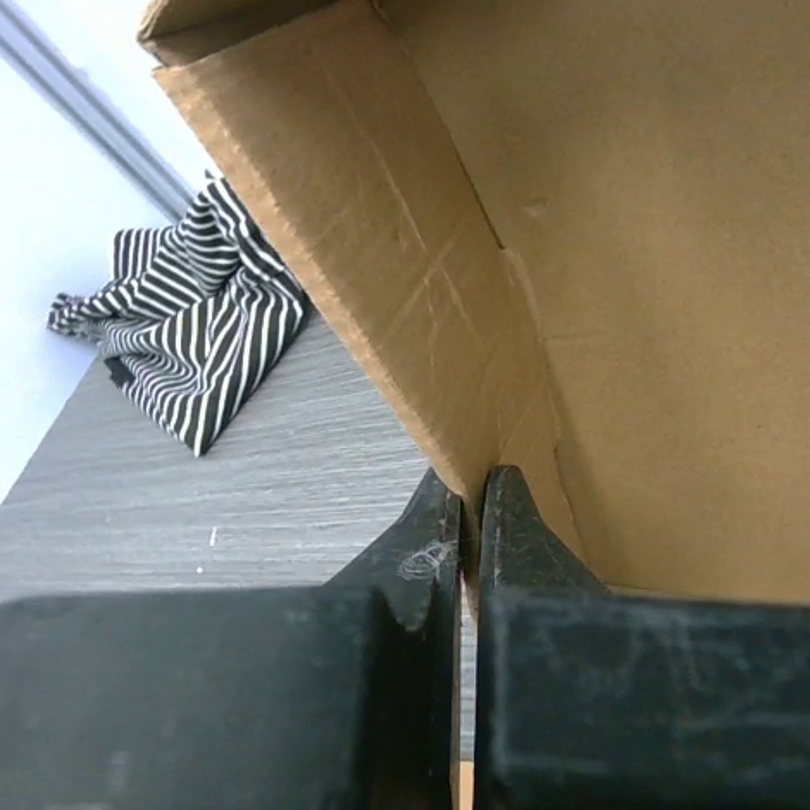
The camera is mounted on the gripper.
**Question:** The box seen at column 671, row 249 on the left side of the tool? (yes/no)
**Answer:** No

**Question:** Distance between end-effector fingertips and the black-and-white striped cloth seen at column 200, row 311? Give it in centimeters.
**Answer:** 32.9 cm

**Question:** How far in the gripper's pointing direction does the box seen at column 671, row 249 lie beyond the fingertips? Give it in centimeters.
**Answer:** 2.7 cm

